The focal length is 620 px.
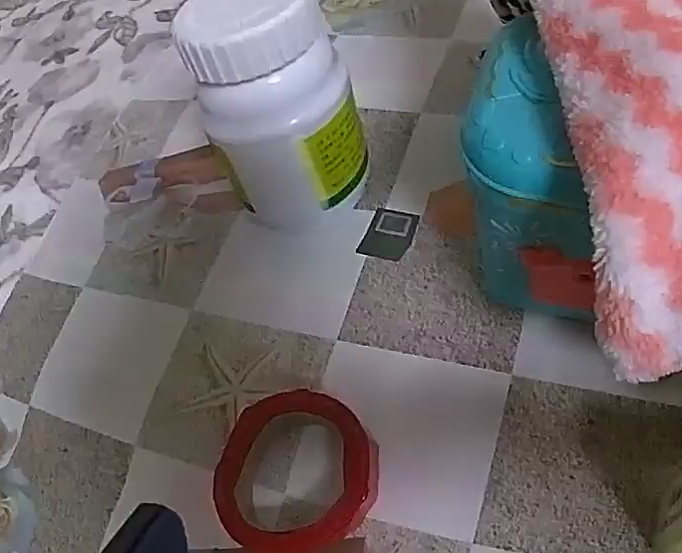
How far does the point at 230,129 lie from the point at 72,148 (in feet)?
0.600

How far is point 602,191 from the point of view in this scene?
0.124 metres

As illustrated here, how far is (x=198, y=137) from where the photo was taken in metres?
0.315

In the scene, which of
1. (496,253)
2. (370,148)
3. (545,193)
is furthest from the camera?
(370,148)

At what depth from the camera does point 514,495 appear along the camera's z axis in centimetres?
18.4

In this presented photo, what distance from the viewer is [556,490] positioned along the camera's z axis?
0.182m

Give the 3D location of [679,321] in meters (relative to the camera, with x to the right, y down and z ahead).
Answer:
(0.075, 0.009, 0.120)

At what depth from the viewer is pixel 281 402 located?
20.8cm

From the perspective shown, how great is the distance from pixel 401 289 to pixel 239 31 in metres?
0.115

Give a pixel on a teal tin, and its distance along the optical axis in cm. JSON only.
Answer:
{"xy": [514, 209], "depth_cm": 16.1}

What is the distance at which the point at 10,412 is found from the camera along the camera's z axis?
0.251 metres

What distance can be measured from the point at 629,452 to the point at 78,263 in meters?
0.260

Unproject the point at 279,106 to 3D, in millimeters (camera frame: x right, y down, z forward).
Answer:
(-22, -58, 204)

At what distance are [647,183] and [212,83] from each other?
146 mm

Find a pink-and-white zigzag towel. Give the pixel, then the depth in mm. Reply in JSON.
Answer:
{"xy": [674, 120], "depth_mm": 117}

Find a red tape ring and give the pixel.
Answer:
[295,478]

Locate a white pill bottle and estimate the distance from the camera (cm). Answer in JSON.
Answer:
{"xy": [275, 110], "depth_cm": 20.4}

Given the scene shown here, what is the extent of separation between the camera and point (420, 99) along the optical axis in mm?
293

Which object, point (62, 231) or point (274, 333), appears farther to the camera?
point (62, 231)

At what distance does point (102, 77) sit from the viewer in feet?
1.243
